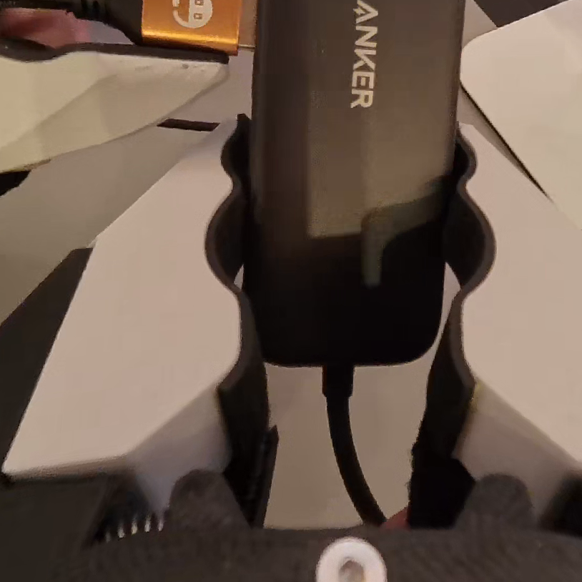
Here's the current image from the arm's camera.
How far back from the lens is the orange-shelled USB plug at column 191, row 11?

10.0 centimeters.

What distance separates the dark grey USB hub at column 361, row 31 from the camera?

9.8 centimeters.

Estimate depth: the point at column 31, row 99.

10.5 centimeters.

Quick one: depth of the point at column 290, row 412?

26.5 centimeters.

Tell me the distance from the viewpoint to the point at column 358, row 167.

10.5 centimeters.

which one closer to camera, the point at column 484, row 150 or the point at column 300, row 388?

The point at column 484, row 150.

